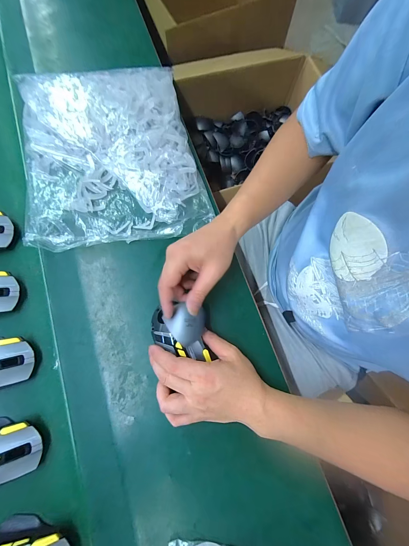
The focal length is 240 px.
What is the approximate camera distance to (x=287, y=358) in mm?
456

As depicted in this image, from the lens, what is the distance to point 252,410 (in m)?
0.290

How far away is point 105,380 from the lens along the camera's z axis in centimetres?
33.6

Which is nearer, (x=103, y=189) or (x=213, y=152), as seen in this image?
(x=103, y=189)

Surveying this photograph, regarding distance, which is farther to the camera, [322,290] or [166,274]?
[322,290]

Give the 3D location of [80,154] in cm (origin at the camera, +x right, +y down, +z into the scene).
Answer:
(-21.6, -20.6, 40.9)

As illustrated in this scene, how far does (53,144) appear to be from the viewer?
0.406 metres

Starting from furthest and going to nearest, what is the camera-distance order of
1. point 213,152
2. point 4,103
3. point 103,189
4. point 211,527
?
point 213,152 → point 4,103 → point 103,189 → point 211,527

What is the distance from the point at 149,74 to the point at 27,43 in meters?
0.322

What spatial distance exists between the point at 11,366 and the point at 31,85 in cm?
48.4

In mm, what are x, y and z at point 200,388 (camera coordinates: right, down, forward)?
(-5, 140, 287)

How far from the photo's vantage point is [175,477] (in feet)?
1.018

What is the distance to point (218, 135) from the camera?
74.7 cm

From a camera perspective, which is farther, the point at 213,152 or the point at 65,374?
the point at 213,152

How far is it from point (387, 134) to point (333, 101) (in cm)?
9.0

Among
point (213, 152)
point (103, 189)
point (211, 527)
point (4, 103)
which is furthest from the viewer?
point (213, 152)

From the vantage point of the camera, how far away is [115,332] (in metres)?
0.351

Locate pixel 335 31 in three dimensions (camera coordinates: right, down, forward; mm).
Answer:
(763, -1400, 1370)

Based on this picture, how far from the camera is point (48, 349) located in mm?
349

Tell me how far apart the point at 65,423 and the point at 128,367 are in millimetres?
110

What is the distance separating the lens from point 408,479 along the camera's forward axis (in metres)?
0.258

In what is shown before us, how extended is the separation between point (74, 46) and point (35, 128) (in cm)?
28.4

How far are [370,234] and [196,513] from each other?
392 millimetres
